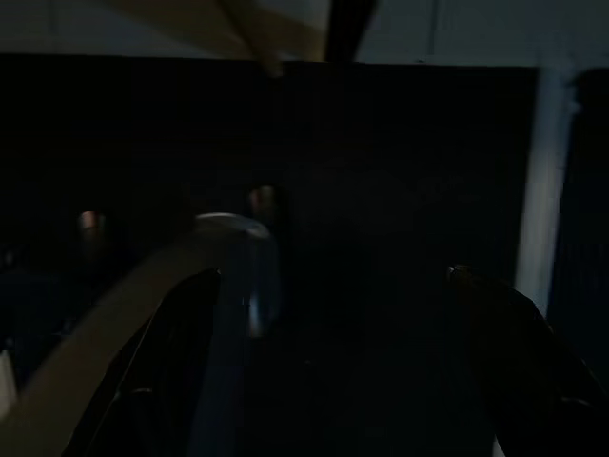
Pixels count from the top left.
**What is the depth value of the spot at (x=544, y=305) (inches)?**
Roughly 25 in from the viewpoint.

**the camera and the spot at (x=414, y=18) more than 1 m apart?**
no

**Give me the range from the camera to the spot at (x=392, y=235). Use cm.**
The depth is 63 cm.

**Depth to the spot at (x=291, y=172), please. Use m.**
0.61 m, roughly.

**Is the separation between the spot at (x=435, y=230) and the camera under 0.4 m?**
no

